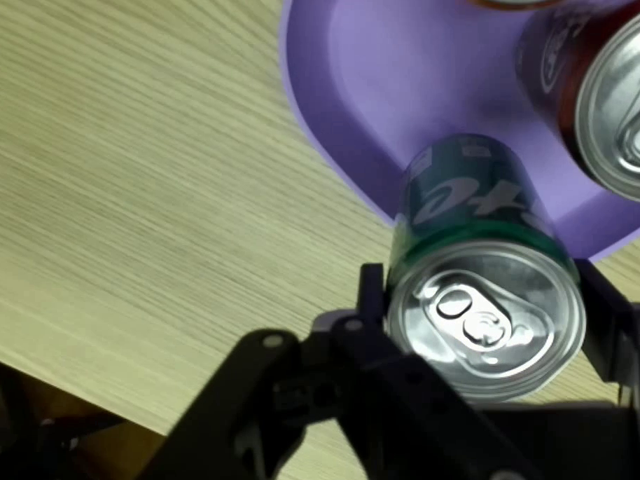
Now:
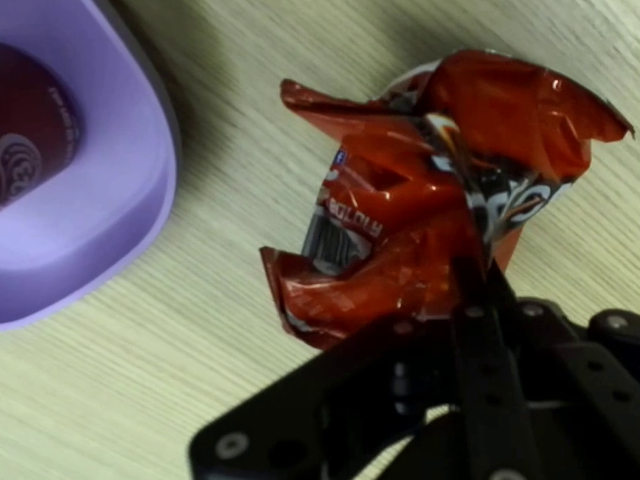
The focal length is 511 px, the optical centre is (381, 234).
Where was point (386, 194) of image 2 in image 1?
out of view
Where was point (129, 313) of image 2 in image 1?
[625, 259]
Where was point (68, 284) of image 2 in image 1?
[618, 223]
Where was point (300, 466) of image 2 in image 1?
on the gripper
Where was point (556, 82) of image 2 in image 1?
out of view
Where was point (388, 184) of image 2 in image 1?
out of view
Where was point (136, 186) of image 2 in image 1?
out of view
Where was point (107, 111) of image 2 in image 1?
out of view
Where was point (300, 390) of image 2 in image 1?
on the gripper
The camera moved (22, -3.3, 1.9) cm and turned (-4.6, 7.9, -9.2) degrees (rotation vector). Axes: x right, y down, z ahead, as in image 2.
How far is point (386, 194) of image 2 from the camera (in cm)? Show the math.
Same point in image 1: out of view, so can't triangulate
Depth by eye ~ 15.3 cm
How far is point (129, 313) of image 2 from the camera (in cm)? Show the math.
Same point in image 1: (625, 259)
Lens distortion: small
Corrected for the turn = (625, 259) rotated by (4.6, -7.9, 9.2) degrees = (540, 249)
Disparity in x = 540 - 129 = 411 px
Pixels from centre = 540 - 381 = 159 px
Depth = (focal length * move right - pixels from centre * move ahead) / disparity = (511 * 22 - 159 * 1.9) / 411 = (11242 - 302.1) / 411 = 10939.9 / 411 = 26.6 cm
